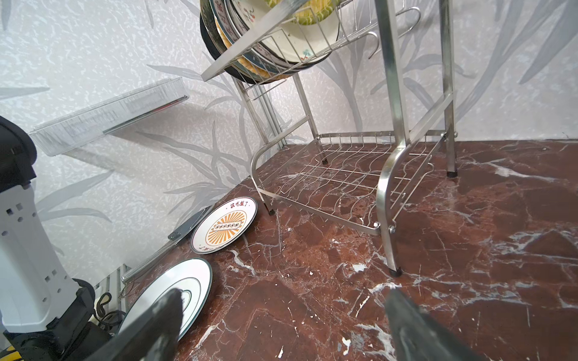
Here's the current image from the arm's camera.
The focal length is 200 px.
Please give distance of the point at (x=365, y=256) from the point at (x=391, y=323). Answer in metres. Digits only. 0.262
Find which of the point at (x=129, y=118) and the point at (x=142, y=213) lies farther from the camera. point at (x=142, y=213)
Estimate depth: the point at (x=410, y=234). Answer in metres. Digits only. 0.328
Determine whether the point at (x=160, y=123) or the point at (x=391, y=323) is closer to the camera. point at (x=391, y=323)
What's the distance to the point at (x=96, y=167) from the camera position in metres? Digits only. 0.589
Quick one: depth of the point at (x=365, y=256) in metres? Digits only. 0.330
How far from the point at (x=96, y=167) is the point at (x=142, y=213) in metres? Digits only. 0.178
